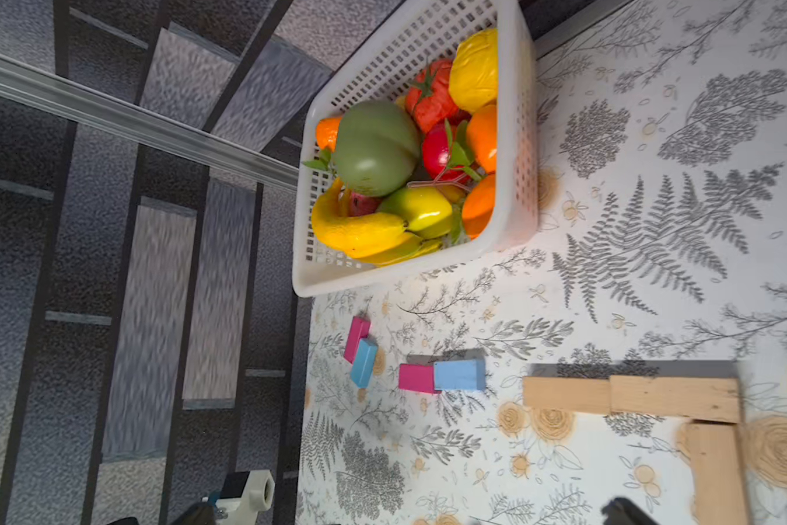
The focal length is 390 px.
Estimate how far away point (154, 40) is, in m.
0.48
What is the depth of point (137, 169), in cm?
61.6
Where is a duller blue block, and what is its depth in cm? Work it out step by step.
Location: (367, 350)
Opposite edges: (357, 386), (369, 341)
Apparent size = sqrt((369 - 357)^2 + (386 - 341)^2) = 47 px
Real size: about 6.1 cm
Distance = focal length * real size / apparent size = 390 * 6.1 / 47 = 50.6 cm
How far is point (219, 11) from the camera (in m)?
0.43
